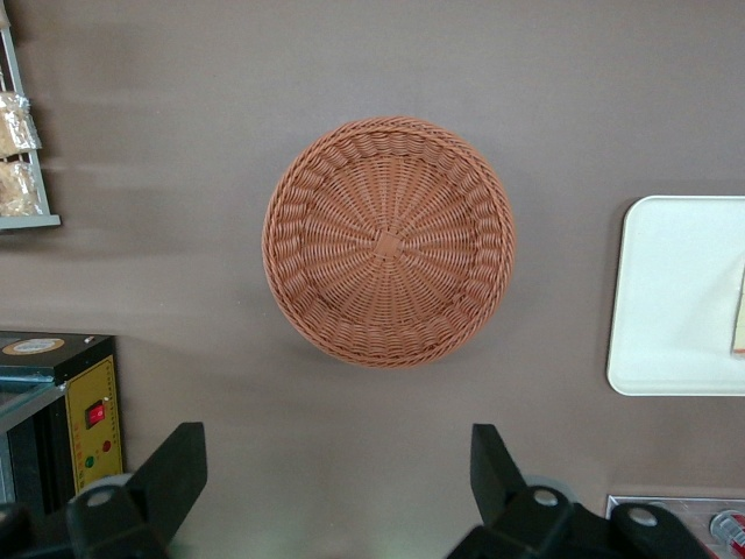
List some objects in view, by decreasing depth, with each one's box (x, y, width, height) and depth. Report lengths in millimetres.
white plastic tray: [608, 196, 137, 200]; 577 mm
round wicker basket: [263, 116, 252, 252]; 568 mm
clear plastic food package: [0, 162, 42, 55]; 531 mm
black and yellow machine: [0, 331, 123, 184]; 505 mm

